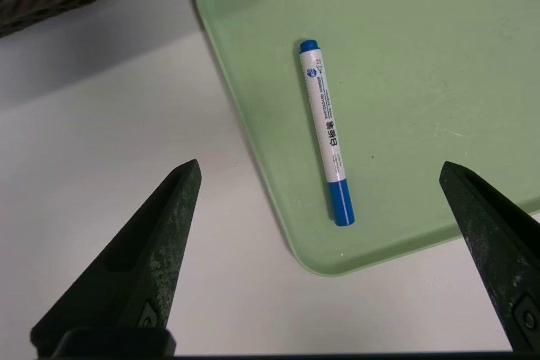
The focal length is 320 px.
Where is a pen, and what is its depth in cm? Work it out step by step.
Pixel: (328, 130)
Edge pixels: (307, 40), (344, 225)
Size in the image = √((344 - 307)² + (225 - 40)²) = 189 px
True size ≈ 14.4 cm
Depth = focal length × true size / size in the image = 320 × 14.4 / 189 = 24.4 cm
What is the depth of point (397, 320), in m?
0.298
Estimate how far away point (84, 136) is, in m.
0.266
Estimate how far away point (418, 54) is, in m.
0.246
